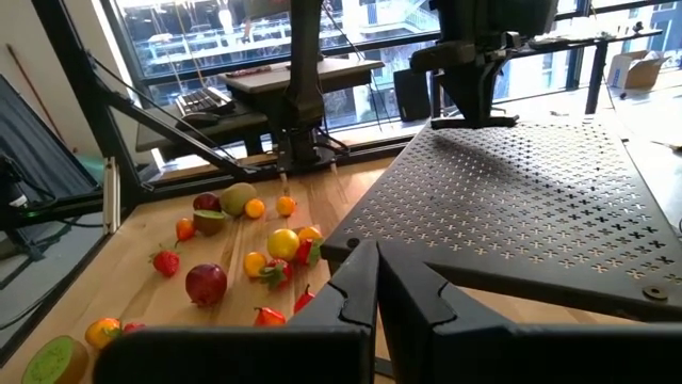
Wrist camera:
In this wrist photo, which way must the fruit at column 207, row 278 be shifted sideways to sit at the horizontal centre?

right

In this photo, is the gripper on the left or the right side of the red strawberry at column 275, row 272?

right

